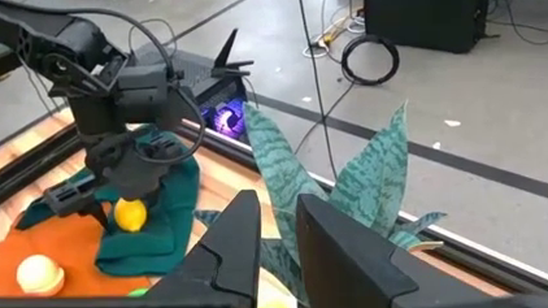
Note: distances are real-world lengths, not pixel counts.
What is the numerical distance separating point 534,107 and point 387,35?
88.0cm

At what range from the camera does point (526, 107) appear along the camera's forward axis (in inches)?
75.98

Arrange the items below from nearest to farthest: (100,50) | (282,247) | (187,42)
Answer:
1. (282,247)
2. (100,50)
3. (187,42)

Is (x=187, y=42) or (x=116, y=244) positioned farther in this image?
(x=187, y=42)

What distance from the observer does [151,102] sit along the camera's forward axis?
1.492 feet

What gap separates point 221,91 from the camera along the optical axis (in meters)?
1.261

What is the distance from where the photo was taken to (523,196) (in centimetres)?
157.6

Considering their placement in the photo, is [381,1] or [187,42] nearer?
[381,1]

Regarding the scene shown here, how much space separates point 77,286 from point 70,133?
0.376 meters

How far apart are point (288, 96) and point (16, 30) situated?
1.945 metres

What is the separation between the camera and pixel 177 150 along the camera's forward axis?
56.1cm

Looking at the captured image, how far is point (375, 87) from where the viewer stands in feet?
7.345

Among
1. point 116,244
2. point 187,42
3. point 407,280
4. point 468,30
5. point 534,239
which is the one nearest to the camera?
point 407,280

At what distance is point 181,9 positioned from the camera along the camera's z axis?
3744 mm

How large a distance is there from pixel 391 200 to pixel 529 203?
4.871ft

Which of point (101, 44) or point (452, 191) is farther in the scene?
point (452, 191)

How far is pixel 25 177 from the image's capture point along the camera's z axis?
27.65 inches

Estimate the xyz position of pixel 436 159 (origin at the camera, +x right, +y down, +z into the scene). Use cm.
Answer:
(65.2, 1.9, 178.7)

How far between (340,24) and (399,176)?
2.669m

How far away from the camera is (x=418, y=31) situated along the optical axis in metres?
2.377

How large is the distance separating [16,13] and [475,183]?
5.330 feet

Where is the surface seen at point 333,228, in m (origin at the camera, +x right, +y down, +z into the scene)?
(0.011, 0.015, 0.086)

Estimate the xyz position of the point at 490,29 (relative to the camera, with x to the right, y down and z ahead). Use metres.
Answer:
(1.210, -0.706, 2.487)
